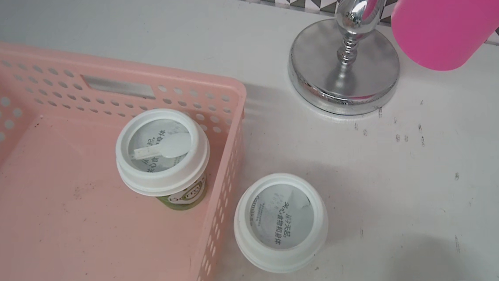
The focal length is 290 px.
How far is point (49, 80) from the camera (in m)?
0.282
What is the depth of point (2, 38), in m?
0.387
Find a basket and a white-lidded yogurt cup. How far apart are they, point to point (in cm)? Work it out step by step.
Basket: at (11, 262), depth ≈ 25.9 cm
White-lidded yogurt cup: at (172, 180), depth ≈ 23.1 cm
Difference across the image ≈ 16.9 cm
Depth difference = 25.9 − 23.1 = 2.8 cm
Straight-line distance = √(difference across the image² + depth difference²) = √(16.9² + 2.8²) = 17.1 cm
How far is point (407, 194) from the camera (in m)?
0.327
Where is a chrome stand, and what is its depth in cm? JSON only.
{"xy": [342, 61], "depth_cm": 38.6}
